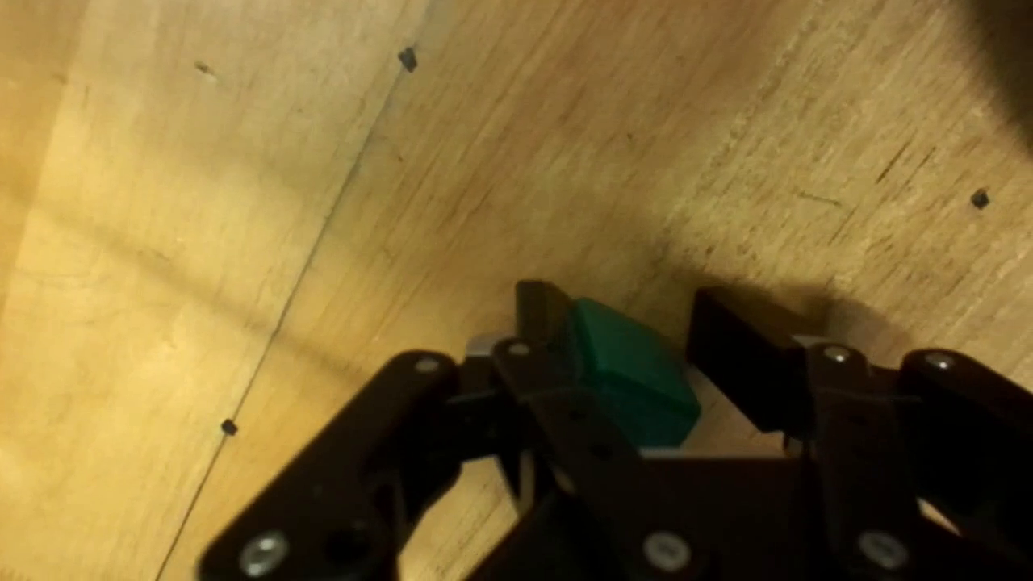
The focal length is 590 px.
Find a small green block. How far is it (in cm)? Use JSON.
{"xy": [629, 363], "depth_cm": 14.2}
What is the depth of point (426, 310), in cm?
17.9
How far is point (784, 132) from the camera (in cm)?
15.6
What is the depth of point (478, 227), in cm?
17.0
